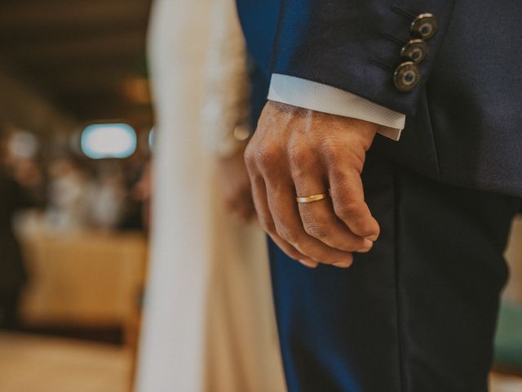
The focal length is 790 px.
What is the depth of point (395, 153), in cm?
55.6
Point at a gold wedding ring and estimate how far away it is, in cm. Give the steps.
Location: (311, 198)
Endpoints: (296, 200), (327, 195)
Apparent span = √((327 − 296)² + (200 − 195)²) = 31 px
Physical span ≈ 2.1 cm
Distance from the camera = focal length × physical span / apparent span = 790 × 2.1 / 31 = 53.5 cm
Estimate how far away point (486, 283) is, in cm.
59.2
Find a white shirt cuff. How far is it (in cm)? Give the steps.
Location: (335, 103)
Endpoints: (270, 82), (404, 124)
Apparent span = √((404 − 270)² + (124 − 82)²) = 140 px
Physical span ≈ 9.4 cm
Distance from the camera = focal length × physical span / apparent span = 790 × 9.4 / 140 = 53.0 cm
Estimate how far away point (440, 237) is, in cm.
57.9
